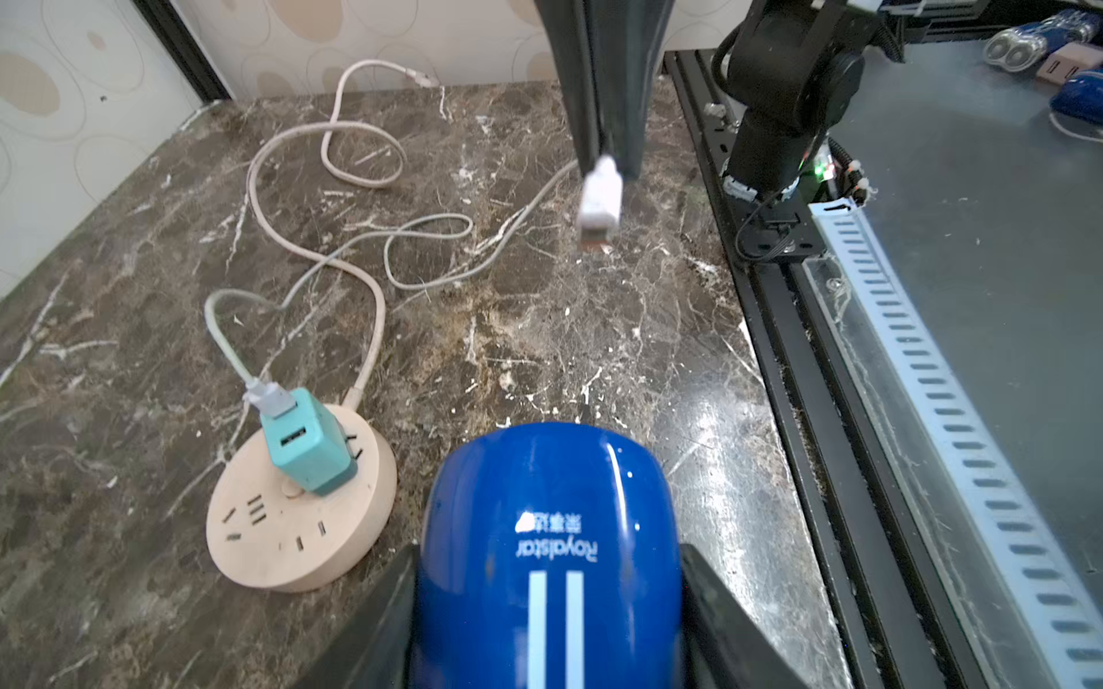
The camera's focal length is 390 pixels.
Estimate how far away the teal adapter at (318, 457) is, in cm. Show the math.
Physical span ≈ 5.0 cm
Edges: (282, 412), (340, 485)
Span in pixels = √((340 - 282)² + (485 - 412)²) = 93 px
Distance = focal length × physical span / span in pixels = 390 × 5.0 / 93 = 21.0 cm
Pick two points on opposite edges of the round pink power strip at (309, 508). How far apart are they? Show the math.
Physical span ≈ 10.4 cm
Edges: (237, 451), (365, 553)
Span in pixels = √((365 - 237)² + (553 - 451)²) = 164 px
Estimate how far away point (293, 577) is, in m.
0.207
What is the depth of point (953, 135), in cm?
41.4
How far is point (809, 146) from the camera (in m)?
0.339
